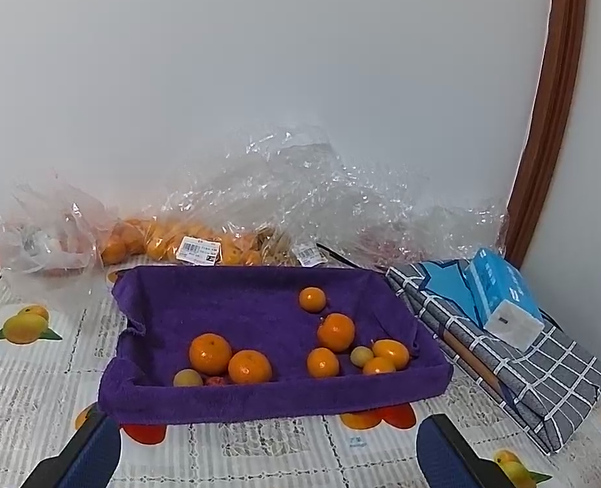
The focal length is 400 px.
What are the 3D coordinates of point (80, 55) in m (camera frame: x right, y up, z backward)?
(-0.315, 0.297, -0.487)

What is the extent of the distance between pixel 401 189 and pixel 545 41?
0.49 metres

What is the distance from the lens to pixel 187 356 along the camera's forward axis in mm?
382

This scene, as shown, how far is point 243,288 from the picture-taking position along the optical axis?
50.8 cm

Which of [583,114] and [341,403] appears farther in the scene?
[583,114]

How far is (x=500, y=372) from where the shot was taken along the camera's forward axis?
40.3 centimetres

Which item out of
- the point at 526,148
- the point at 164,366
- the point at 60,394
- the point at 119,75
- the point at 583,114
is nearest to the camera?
the point at 60,394

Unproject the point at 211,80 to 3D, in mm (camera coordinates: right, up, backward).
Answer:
(-128, 252, -562)

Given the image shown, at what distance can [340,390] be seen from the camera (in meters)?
0.35

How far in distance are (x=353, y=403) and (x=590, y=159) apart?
670 mm

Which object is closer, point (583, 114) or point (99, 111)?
point (99, 111)

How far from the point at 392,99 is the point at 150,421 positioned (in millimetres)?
602

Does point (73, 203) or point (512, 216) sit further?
point (512, 216)

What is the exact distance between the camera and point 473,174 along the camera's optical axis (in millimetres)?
745

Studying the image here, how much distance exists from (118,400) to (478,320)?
463 mm

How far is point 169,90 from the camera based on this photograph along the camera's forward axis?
1.806 ft

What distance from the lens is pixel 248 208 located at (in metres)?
0.61

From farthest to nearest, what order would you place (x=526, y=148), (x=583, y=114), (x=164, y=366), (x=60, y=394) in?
(x=526, y=148) > (x=583, y=114) > (x=164, y=366) > (x=60, y=394)

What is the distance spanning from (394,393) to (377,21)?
0.56 m

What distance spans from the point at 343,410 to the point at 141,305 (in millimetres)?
243

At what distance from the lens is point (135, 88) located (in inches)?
21.02

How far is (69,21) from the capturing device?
457 millimetres

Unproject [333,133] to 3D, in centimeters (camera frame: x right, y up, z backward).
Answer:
(5.6, 18.4, -64.7)
